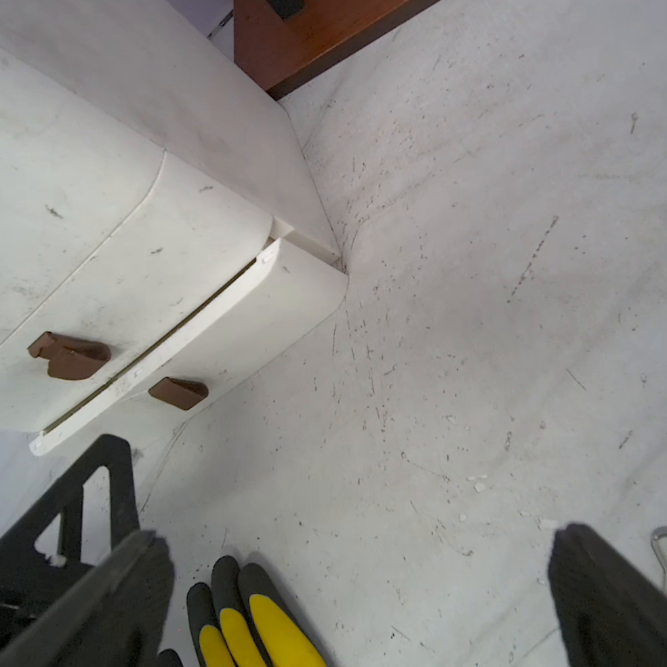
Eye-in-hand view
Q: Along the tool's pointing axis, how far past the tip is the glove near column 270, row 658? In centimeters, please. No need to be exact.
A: The glove near column 270, row 658: 9 cm.
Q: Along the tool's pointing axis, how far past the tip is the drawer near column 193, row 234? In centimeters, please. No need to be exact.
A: The drawer near column 193, row 234: 16 cm.
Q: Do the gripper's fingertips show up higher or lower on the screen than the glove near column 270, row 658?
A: In the picture, the gripper's fingertips appear higher than the glove near column 270, row 658.
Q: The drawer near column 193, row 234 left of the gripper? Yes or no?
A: yes
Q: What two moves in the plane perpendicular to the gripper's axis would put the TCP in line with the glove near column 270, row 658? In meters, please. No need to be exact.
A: The gripper should go 0.05 m to the left and 0.21 m down.
